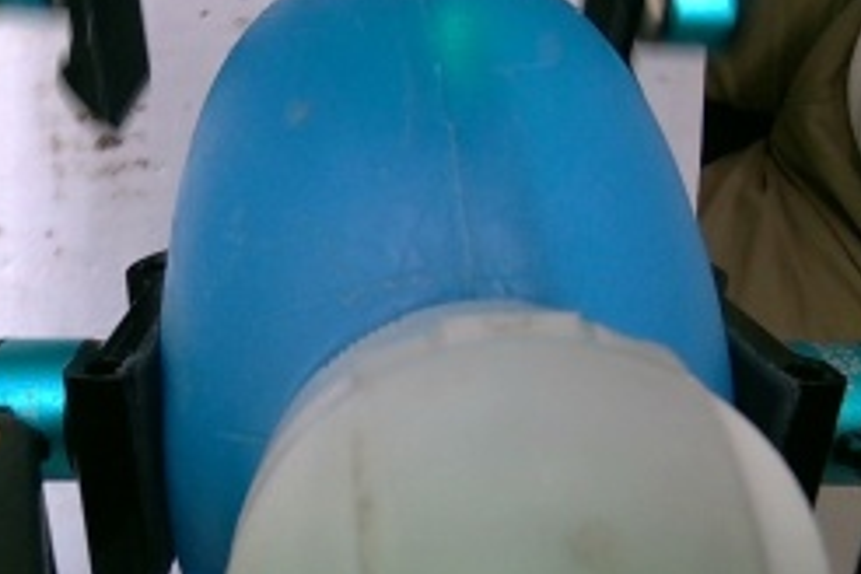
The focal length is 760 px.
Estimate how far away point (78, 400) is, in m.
0.090
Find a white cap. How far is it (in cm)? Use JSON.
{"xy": [526, 537], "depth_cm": 5.9}
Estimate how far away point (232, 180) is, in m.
0.093
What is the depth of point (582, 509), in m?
0.060
